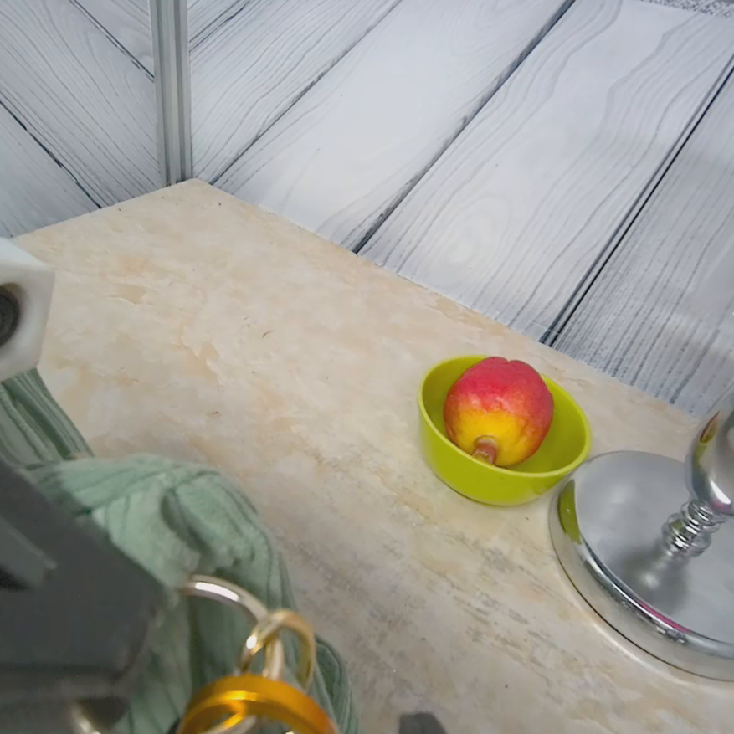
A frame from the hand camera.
Q1. Pulling the red-yellow fruit near (498, 401) to centre it in the picture: is the leading edge its right or left side?
A: left B: right
A1. A

Q2. Would panning the wrist camera slightly right bring the red-yellow fruit near (498, 401) nearer the image centre?
A: yes B: no
A2. A

